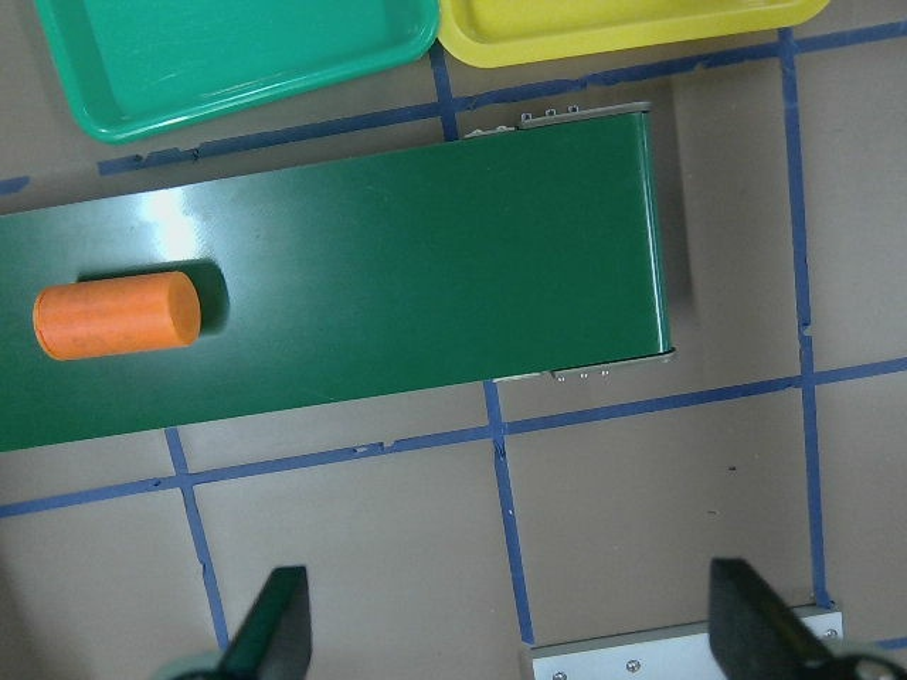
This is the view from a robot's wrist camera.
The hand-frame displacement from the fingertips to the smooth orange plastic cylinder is 19 cm left, 5 cm up and 23 cm forward.
